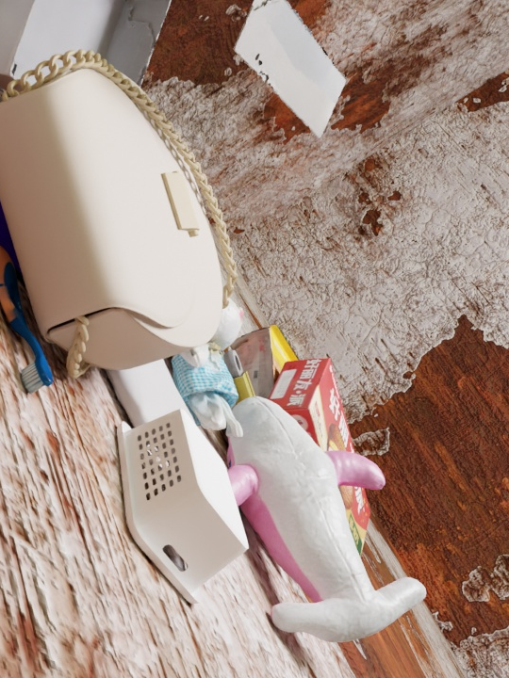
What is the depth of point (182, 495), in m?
0.561
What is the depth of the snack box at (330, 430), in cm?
102.2
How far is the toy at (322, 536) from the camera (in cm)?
82.6
